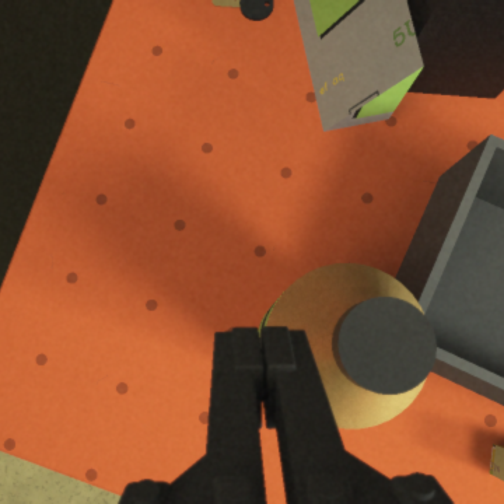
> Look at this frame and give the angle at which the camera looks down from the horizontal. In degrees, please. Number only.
81
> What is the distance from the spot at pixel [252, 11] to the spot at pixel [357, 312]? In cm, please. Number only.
31
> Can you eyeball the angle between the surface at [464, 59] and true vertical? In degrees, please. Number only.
0
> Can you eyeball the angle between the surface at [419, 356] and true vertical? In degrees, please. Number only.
90
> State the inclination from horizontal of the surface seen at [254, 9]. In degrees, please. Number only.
1
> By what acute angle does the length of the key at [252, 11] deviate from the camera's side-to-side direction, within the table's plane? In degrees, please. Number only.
16
